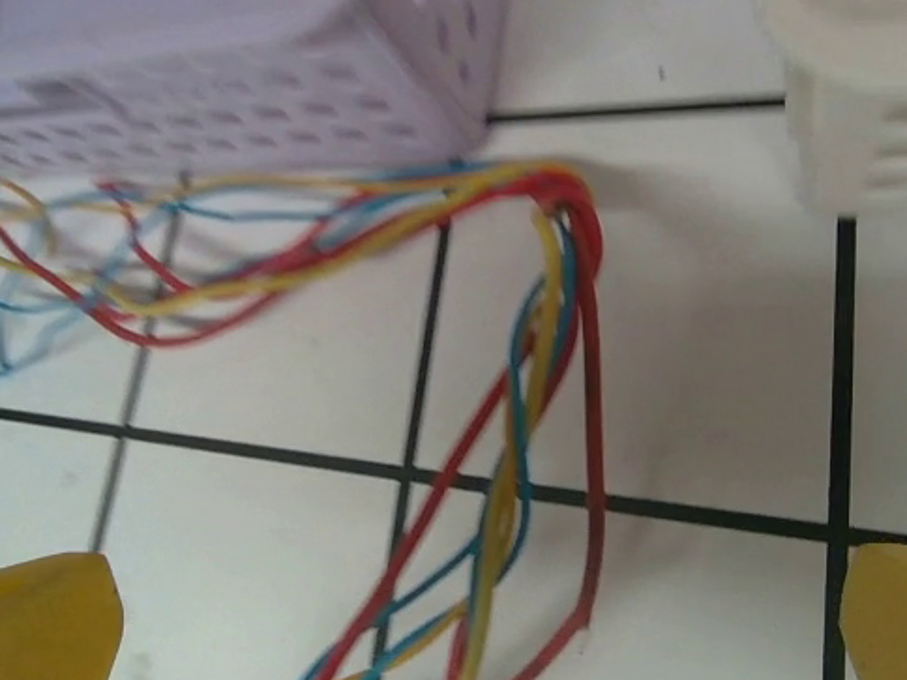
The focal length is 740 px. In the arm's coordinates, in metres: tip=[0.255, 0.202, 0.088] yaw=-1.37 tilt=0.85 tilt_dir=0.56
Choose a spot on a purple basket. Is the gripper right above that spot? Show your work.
Purple basket: pixel (238, 83)
Spot straight below the gripper: (614, 573)
Error right in the image ≈ -0.068 m
Error up in the image ≈ 0.110 m
Image right, in the arm's axes = (cos(yaw), sin(yaw)) = (cos(-1.37), sin(-1.37)) = (0.199, -0.980)
Image up, in the arm's axes = (-sin(yaw), cos(yaw)) = (0.980, 0.199)
Move = error right * image right + error up * image up = -0.068 * (0.199, -0.980) + 0.110 * (0.980, 0.199) = (0.094, 0.089) m
Target = tip + move = (0.255, 0.202) + (0.094, 0.089) = (0.349, 0.291) m
Length of the move = sqrt(0.094^2 + 0.089^2) = 0.129 m
Lined up (within 0.02 m)? 0.129 >= 0.02, so no
